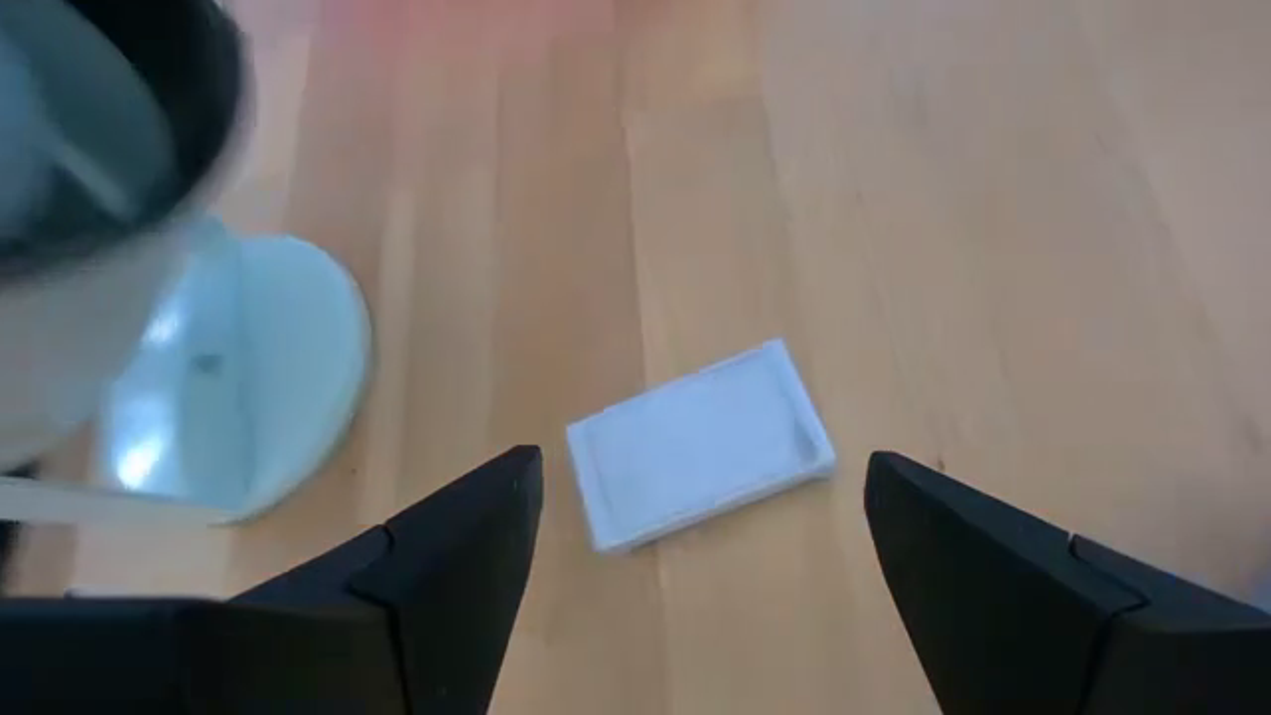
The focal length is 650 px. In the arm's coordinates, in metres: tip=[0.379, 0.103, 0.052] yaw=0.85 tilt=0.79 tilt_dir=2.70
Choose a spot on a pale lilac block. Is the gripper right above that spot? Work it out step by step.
Pale lilac block: at (700, 445)
Spot straight below the gripper: (748, 530)
Gap right in the image ≈ -0.009 m
Gap up in the image ≈ 0.019 m
Image right, in the arm's axes = (cos(yaw), sin(yaw)) = (cos(0.85), sin(0.85)) = (0.660, 0.751)
Image up, in the arm's axes = (-sin(yaw), cos(yaw)) = (-0.751, 0.660)
Move = gap right × image right + gap up × image up = -0.009 × (0.660, 0.751) + 0.019 × (-0.751, 0.660) = (-0.020, 0.006) m
Goal = tip + move = (0.379, 0.103) + (-0.020, 0.006) = (0.359, 0.109) m
Length of the move = √((-0.020)² + 0.006²) = 0.021 m
Lined up (within 0.02 m)? 0.021 ≥ 0.02, so no
